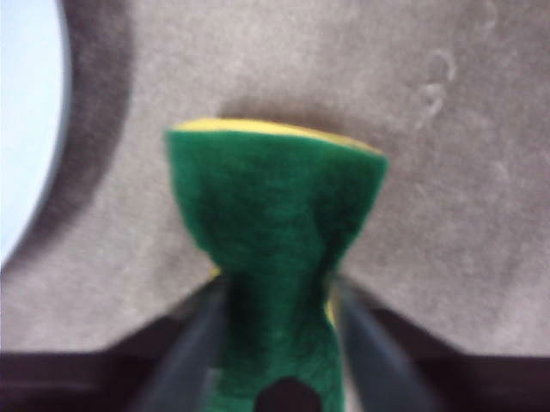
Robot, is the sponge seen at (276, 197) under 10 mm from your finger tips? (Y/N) N
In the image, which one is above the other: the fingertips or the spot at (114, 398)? the fingertips
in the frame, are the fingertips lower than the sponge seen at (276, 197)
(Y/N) Y
